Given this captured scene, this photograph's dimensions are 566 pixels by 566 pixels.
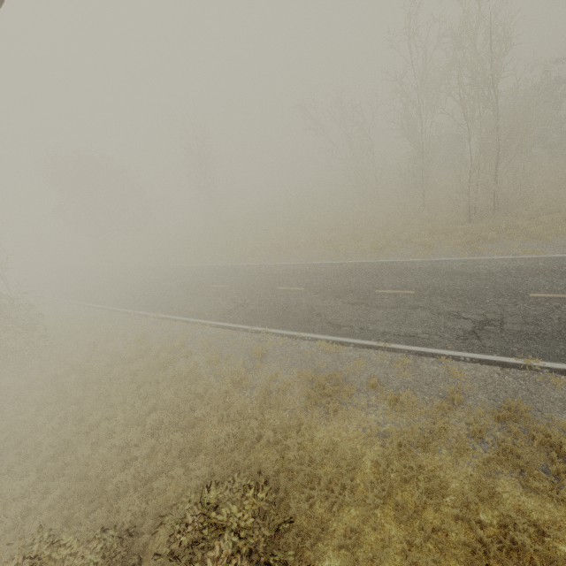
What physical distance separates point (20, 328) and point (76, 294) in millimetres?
11701

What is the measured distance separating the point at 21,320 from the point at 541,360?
26409 millimetres

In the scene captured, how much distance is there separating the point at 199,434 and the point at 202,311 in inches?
345

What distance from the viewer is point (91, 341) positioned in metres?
17.7

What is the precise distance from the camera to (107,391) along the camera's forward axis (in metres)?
13.6

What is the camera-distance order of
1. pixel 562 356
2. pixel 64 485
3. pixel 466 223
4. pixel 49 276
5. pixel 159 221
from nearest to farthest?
pixel 562 356 < pixel 64 485 < pixel 466 223 < pixel 49 276 < pixel 159 221

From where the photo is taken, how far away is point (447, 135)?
103 ft

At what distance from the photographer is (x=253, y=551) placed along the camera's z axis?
5027 millimetres

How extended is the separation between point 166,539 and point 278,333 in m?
8.86

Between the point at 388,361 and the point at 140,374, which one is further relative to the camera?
the point at 140,374

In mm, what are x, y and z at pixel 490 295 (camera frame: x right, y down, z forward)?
(8490, 525, 11586)

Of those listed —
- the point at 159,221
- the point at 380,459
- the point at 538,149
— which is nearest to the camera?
the point at 380,459

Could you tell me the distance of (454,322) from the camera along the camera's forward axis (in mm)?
10883

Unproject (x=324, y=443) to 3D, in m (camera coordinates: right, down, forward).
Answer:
(1.24, 4.84, 8.53)

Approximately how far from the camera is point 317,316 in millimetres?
13672

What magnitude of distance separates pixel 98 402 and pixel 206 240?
2362 centimetres

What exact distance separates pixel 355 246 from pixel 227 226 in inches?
790

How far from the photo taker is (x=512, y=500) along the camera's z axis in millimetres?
6254

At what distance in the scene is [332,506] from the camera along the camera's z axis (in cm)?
694

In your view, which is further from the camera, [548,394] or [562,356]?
[562,356]

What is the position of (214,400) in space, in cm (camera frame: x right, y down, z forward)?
(-272, 465, 1123)
